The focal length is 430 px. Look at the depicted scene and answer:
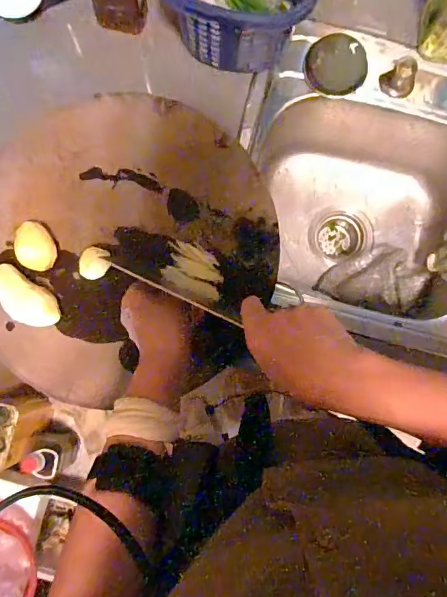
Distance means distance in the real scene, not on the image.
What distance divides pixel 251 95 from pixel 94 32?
27.2 cm

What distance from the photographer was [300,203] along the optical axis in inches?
28.52

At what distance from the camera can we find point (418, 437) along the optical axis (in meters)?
0.31

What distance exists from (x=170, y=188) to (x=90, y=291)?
15.4 centimetres

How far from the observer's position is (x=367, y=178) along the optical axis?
0.74 m

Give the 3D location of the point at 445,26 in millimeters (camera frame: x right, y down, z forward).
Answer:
(284, -345, 576)

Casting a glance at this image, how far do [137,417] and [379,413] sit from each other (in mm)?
197

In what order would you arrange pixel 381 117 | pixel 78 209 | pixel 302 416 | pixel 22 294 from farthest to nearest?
pixel 381 117 → pixel 78 209 → pixel 22 294 → pixel 302 416

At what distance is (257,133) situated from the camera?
0.59 m

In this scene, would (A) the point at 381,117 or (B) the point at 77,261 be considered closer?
(B) the point at 77,261

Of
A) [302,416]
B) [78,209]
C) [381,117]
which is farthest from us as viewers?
[381,117]

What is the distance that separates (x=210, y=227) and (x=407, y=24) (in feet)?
1.38

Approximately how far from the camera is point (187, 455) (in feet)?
1.08

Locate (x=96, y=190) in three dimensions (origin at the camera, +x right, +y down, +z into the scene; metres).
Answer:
(-0.153, -0.129, 0.524)

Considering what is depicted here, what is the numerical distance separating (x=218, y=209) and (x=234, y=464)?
304mm

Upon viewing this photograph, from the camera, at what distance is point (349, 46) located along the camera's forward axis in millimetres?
596

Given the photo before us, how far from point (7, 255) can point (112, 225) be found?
124 millimetres

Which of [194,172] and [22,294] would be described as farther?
[194,172]

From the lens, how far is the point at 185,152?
20.70 inches

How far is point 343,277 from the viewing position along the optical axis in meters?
0.70

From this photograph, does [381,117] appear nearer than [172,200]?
No

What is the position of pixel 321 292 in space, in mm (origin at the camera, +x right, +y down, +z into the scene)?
(164, -9, 720)

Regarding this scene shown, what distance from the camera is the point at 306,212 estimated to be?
0.72 m
